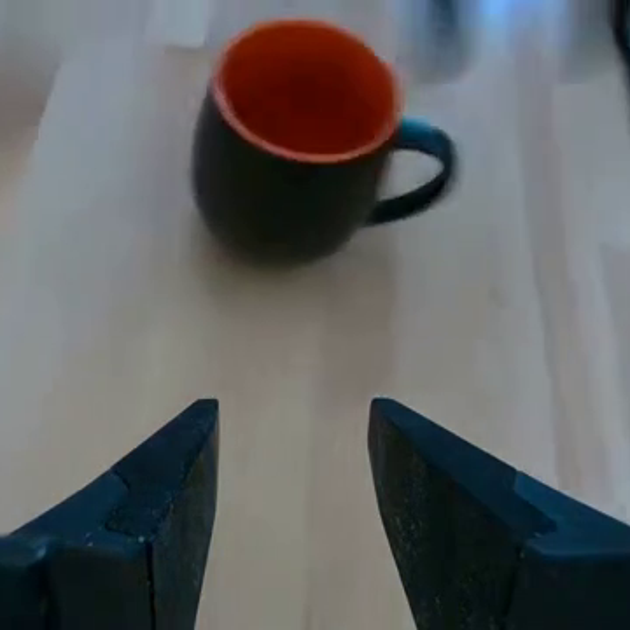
Using the camera on the wrist, should the hand be nudged up or down to point right at the handle?
up
Relative to the gripper's current aim, how far over and up or down is the dark mug, in cm? A rough figure will do. Leave out the unit. Use signs: + is right and down.
2, -5
fingertips to the handle, forward component along the approach axis only, in cm? A rough figure will do. Leave out the unit.
20
Please report the left/right offset of the handle from the gripper. I need it in cm. A rough figure will do. Leave out the unit. Count right as positive.
8
